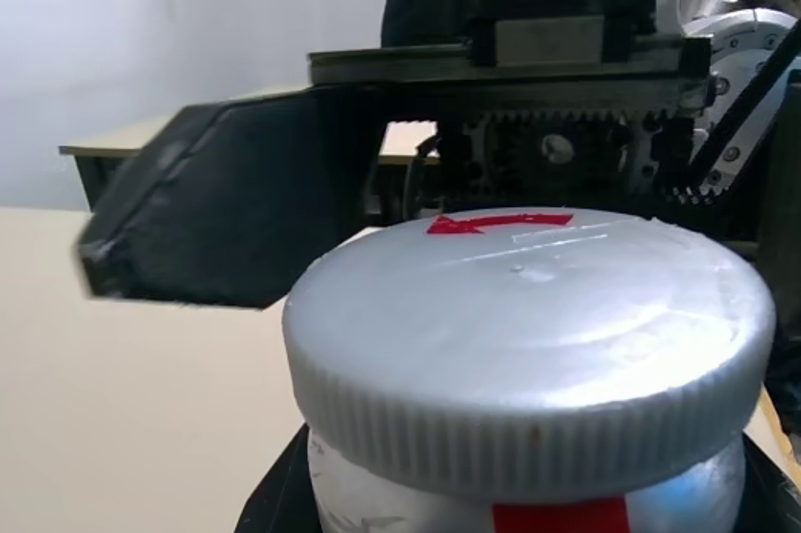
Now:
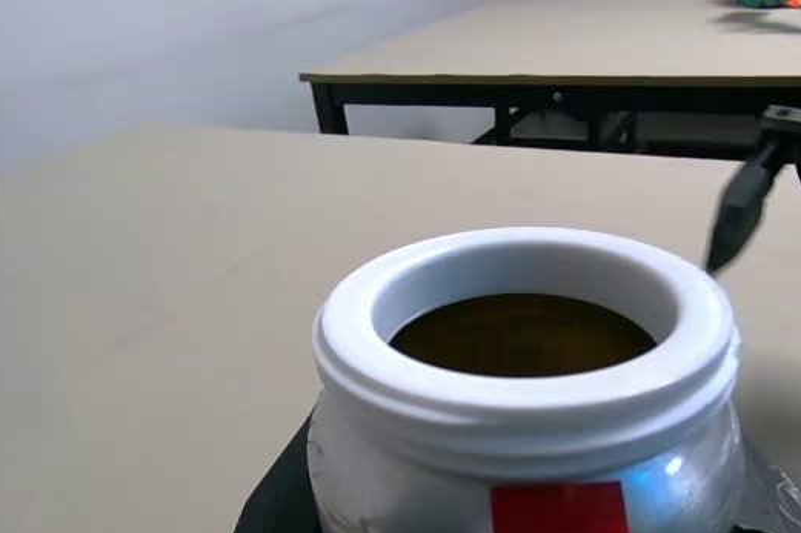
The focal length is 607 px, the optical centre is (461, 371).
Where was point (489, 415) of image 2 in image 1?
moved
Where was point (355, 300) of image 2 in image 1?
moved
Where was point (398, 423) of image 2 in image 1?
moved
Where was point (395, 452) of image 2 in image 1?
moved
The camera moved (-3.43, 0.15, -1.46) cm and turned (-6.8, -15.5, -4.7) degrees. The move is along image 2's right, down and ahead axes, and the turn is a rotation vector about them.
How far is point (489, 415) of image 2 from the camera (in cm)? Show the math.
Match in image 1: it moved, so can't triangulate
Depth by eye ≈ 6.5 cm
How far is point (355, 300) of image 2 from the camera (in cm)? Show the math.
Match in image 1: it moved, so can't triangulate
Depth by eye ≈ 8.6 cm
